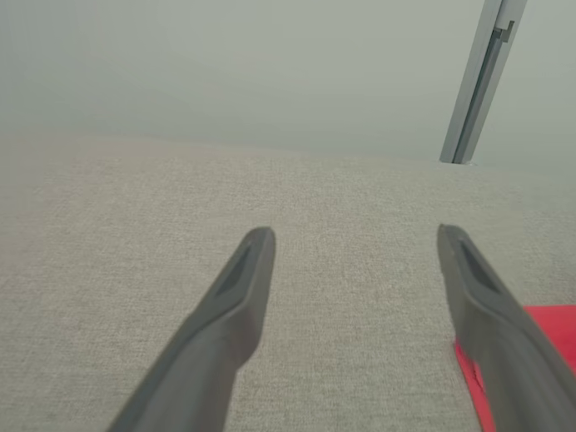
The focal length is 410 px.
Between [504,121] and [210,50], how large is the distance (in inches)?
20.48

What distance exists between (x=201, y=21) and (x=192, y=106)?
133 millimetres

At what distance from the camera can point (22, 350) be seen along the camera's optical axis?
0.23m

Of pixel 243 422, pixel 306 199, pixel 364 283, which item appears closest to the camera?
pixel 243 422

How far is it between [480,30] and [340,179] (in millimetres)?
419

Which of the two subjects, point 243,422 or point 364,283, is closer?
point 243,422

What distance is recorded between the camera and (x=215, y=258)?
284 millimetres

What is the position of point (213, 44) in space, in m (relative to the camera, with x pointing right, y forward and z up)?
(-0.111, 0.617, 0.254)

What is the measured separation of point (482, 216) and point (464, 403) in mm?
184

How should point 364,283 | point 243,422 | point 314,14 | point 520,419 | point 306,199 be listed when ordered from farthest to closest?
point 314,14
point 306,199
point 364,283
point 243,422
point 520,419

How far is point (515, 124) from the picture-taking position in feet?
2.28

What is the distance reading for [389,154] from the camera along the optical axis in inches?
28.45

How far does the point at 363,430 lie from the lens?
0.19 metres

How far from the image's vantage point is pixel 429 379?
8.38 inches

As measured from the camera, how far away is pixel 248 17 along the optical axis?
59.3 centimetres

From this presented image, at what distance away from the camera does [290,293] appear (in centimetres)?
25.9

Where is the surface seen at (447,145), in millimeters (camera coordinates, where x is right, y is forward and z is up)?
(291, 718, 129)

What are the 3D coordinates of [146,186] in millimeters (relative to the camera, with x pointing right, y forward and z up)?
(-114, 360, 25)

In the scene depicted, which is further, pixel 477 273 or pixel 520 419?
pixel 477 273

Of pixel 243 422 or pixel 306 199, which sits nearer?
pixel 243 422

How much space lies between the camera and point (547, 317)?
0.24 meters

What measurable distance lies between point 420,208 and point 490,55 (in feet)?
1.46

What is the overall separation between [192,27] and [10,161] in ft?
1.06
